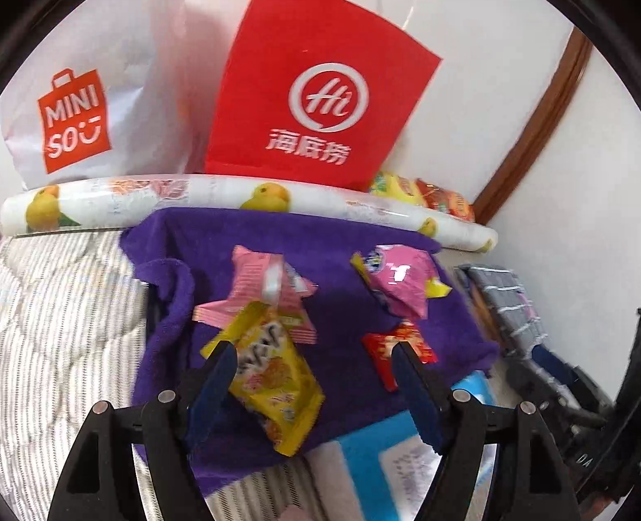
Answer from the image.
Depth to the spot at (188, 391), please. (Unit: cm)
6.8cm
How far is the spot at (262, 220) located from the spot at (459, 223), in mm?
357mm
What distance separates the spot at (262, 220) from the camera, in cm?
24.3cm
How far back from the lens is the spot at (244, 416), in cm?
13.3cm
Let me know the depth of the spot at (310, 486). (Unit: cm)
12.0cm
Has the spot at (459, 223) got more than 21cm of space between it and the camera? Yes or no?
Yes
